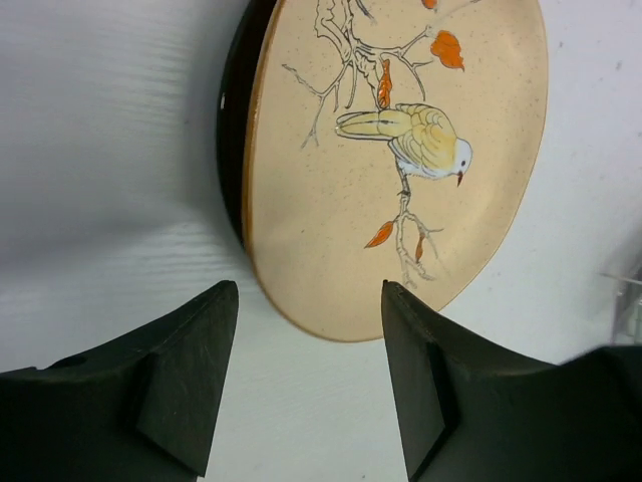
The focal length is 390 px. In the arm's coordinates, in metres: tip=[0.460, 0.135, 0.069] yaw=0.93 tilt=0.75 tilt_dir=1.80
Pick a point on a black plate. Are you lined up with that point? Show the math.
Black plate: pixel (233, 131)
Where the gripper would land if lowered straight down: (272, 262)
Gap right in the image ≈ -0.006 m
Gap up in the image ≈ 0.057 m
Image right, in the arm's axes = (cos(yaw), sin(yaw)) = (cos(0.93), sin(0.93)) = (0.598, 0.802)
Image up, in the arm's axes = (-sin(yaw), cos(yaw)) = (-0.802, 0.598)
Move = gap right × image right + gap up × image up = -0.006 × (0.598, 0.802) + 0.057 × (-0.802, 0.598) = (-0.049, 0.029) m
Goal = tip + move = (0.460, 0.135) + (-0.049, 0.029) = (0.411, 0.164) m
Distance to move = √((-0.049)² + 0.029²) = 0.057 m
Lined up (within 0.02 m)? 0.057 ≥ 0.02, so no
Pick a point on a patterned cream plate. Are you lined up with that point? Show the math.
Patterned cream plate: pixel (401, 152)
Where the gripper would land if lowered straight down: (272, 262)
Gap right in the image ≈ 0.081 m
Gap up in the image ≈ 0.043 m
Image right, in the arm's axes = (cos(yaw), sin(yaw)) = (cos(0.93), sin(0.93)) = (0.598, 0.802)
Image up, in the arm's axes = (-sin(yaw), cos(yaw)) = (-0.802, 0.598)
Move = gap right × image right + gap up × image up = 0.081 × (0.598, 0.802) + 0.043 × (-0.802, 0.598) = (0.014, 0.091) m
Goal = tip + move = (0.460, 0.135) + (0.014, 0.091) = (0.474, 0.226) m
Distance to move = √(0.014² + 0.091²) = 0.092 m
Lined up (within 0.02 m)? 0.092 ≥ 0.02, so no
